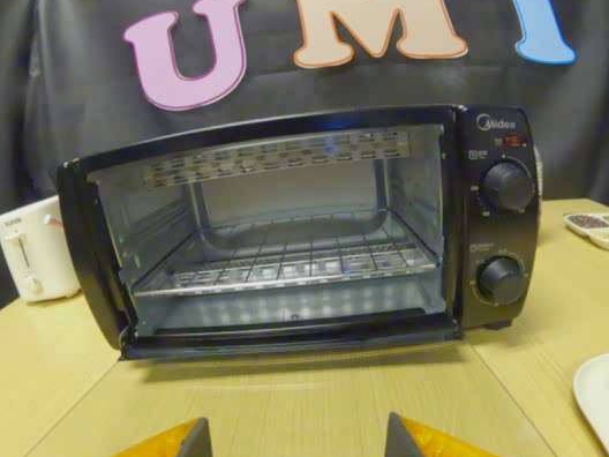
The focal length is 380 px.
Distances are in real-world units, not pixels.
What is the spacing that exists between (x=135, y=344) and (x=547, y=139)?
855 mm

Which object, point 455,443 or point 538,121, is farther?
point 538,121

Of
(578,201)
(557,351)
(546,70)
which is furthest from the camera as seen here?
(578,201)

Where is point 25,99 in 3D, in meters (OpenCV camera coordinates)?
(-0.728, -0.426, 0.743)

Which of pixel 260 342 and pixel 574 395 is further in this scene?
pixel 260 342

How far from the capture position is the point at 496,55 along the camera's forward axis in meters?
0.640

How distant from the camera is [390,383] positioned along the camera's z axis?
9.80 inches

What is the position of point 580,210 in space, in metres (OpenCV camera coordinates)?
(0.575, -0.066, 0.638)

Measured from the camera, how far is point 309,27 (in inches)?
26.23

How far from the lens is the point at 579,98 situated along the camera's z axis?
0.640 metres

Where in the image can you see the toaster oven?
(301,233)

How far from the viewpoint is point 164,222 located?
1.193ft

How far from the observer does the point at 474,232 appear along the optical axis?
25.3 cm

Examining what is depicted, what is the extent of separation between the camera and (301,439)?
0.204m

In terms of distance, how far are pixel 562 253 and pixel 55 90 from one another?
113.3 cm

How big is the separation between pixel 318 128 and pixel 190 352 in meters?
0.214

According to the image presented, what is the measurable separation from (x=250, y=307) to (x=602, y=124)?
2.949 feet

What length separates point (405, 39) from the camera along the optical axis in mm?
653

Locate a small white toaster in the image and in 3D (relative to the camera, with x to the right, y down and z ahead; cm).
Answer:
[31,249], at (-40.6, 2.1, 45.8)
